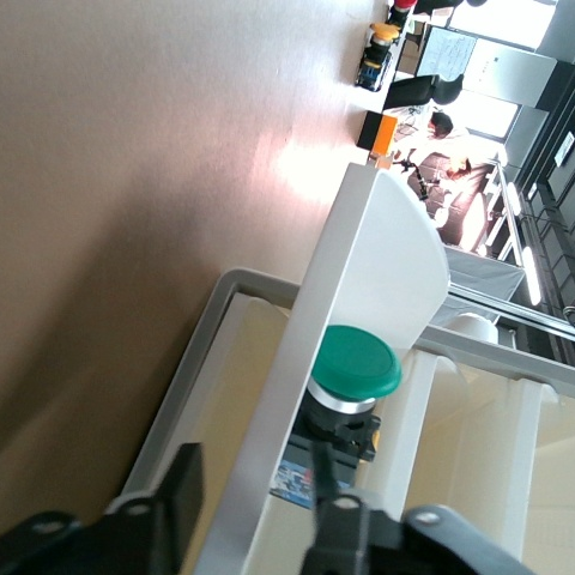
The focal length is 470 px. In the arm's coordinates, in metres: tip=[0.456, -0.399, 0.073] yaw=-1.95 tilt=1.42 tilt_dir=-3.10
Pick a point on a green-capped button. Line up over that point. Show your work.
Green-capped button: pixel (356, 368)
Going straight down, the gripper lands at: (62, 391)
Error right in the picture: about 0.046 m
Error up in the picture: about -0.003 m
Picture right, in the arm's axes = (cos(yaw), sin(yaw)) = (cos(-1.95), sin(-1.95)) = (-0.370, -0.929)
Picture up, in the arm's axes = (-sin(yaw), cos(yaw)) = (0.929, -0.370)
Move = error right * picture right + error up * picture up = 0.046 * (-0.370, -0.929) + (-0.003) * (0.929, -0.370) = (-0.020, -0.042) m
Target = tip + move = (0.456, -0.399) + (-0.020, -0.042) = (0.436, -0.441) m
Length of the move = sqrt((-0.020)^2 + (-0.042)^2) = 0.047 m
Already lined up (within 0.02 m)? 0.047 >= 0.02, so no
